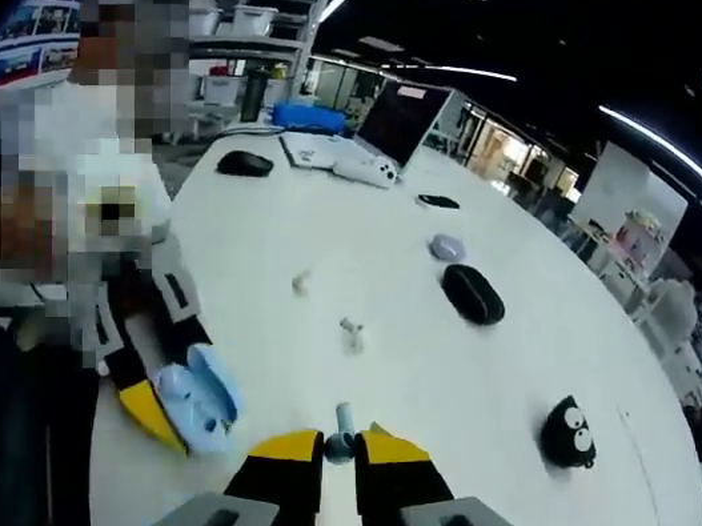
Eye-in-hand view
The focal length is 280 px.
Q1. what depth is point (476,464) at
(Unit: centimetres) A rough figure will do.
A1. Depth: 15 centimetres.

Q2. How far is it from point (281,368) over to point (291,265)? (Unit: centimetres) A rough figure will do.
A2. Somewhere around 12 centimetres.

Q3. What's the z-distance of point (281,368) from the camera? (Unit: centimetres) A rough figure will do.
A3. The camera is 18 centimetres from point (281,368).

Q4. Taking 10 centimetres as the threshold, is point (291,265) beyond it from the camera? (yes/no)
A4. Yes.

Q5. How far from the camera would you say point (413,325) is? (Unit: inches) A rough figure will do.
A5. 10 inches from the camera.

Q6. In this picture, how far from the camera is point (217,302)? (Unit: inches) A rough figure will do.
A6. Estimated at 8 inches.

